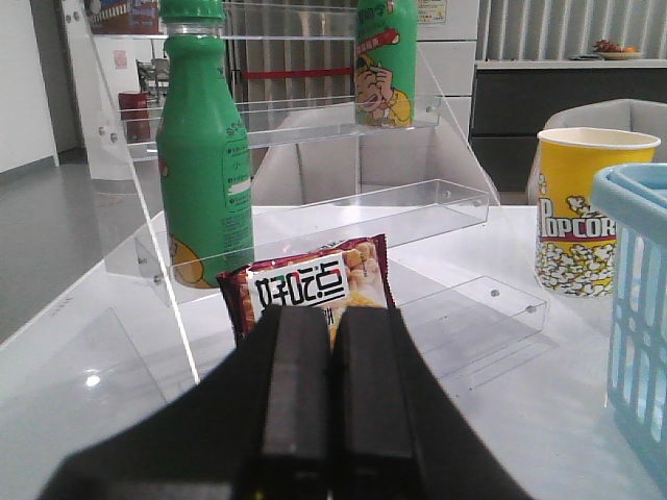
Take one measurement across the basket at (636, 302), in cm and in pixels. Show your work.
Real size ≈ 20.0 cm
Edge pixels: (628, 164), (628, 443)
Size in pixels = 443 − 164 = 279 px
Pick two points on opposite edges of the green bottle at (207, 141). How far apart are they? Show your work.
Real size ≈ 6.2 cm
Edge pixels: (158, 147), (247, 137)
Size in pixels = √((247 − 158)² + (147 − 137)²) = 90 px
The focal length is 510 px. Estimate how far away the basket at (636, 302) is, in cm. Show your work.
Distance from the camera = focal length × real size / size in pixels = 510 × 20.0 / 279 = 36.6 cm
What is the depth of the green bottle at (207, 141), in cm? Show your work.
Distance from the camera = focal length × real size / size in pixels = 510 × 6.2 / 90 = 35.1 cm
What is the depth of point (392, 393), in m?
0.082
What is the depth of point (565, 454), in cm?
36.0
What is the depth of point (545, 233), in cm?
59.3
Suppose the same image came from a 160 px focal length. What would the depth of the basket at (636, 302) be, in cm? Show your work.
Distance from the camera = focal length × real size / size in pixels = 160 × 20.0 / 279 = 11.5 cm
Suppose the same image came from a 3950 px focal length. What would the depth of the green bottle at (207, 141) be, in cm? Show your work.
Distance from the camera = focal length × real size / size in pixels = 3950 × 6.2 / 90 = 272.1 cm
